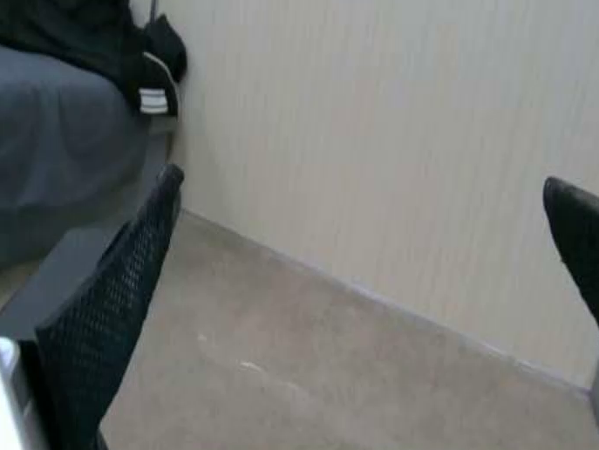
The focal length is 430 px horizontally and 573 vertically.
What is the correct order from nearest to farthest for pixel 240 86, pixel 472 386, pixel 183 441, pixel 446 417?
pixel 183 441 < pixel 446 417 < pixel 472 386 < pixel 240 86

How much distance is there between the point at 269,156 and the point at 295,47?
0.739 feet

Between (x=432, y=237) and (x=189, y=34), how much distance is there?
76.7 centimetres

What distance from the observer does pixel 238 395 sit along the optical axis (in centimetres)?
72.7

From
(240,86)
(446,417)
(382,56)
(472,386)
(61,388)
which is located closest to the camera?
(61,388)

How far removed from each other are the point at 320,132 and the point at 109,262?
102.8 centimetres

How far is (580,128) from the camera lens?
0.88 m

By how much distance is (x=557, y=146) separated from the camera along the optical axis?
0.90 m

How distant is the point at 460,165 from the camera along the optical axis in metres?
0.98

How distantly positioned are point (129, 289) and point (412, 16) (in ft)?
3.29

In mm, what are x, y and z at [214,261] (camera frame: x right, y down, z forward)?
(-208, 67, 1085)

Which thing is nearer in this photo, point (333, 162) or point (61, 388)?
point (61, 388)

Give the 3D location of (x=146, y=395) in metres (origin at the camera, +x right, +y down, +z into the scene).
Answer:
(-0.233, 0.196, 0.684)

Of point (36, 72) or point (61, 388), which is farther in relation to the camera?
point (36, 72)

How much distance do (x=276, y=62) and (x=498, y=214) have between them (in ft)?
2.04

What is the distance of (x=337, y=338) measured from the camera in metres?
0.93

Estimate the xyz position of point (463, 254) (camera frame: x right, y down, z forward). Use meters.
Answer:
(0.401, 0.054, 1.014)

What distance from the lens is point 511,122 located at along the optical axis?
930 millimetres

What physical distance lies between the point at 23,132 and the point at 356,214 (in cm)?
71.3

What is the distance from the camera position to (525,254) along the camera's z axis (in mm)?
964

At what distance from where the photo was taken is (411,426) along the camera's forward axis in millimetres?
747

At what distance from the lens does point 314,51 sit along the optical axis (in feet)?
3.49

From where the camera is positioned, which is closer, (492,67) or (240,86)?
(492,67)
